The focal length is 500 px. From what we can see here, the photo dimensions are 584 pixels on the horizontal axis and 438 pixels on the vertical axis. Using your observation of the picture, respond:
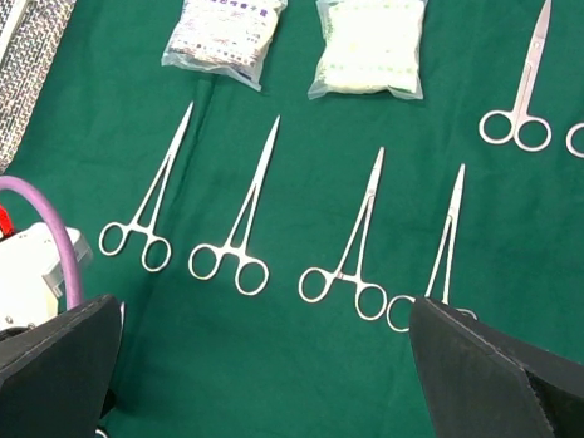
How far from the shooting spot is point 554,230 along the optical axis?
374 millimetres

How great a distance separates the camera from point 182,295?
417 mm

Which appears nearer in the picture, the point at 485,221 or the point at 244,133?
the point at 485,221

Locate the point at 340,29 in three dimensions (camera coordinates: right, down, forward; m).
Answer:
(0.041, -0.160, 0.426)

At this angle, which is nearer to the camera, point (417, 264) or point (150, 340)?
point (417, 264)

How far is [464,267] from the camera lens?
0.380m

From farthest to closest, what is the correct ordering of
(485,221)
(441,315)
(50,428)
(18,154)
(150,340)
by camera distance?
(18,154) > (150,340) > (485,221) > (441,315) > (50,428)

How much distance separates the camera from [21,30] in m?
0.448

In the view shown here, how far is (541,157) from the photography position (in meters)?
0.388

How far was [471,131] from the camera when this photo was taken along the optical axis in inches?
15.85

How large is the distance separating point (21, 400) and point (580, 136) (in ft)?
1.355

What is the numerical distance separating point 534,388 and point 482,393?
20 mm

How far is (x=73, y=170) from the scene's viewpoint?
1.532 feet

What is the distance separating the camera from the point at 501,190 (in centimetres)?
38.8

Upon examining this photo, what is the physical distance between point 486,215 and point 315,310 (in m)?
0.150

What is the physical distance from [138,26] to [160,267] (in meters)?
0.246

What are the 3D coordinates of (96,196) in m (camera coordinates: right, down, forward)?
(-0.184, -0.021, 0.455)

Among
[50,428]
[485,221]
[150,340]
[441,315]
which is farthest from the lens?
[150,340]

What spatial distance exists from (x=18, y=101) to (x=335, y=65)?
304 mm

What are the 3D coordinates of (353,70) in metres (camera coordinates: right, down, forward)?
(0.050, -0.122, 0.414)

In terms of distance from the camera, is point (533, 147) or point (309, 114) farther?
point (309, 114)

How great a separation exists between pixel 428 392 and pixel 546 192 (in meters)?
0.301

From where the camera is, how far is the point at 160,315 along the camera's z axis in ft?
1.366
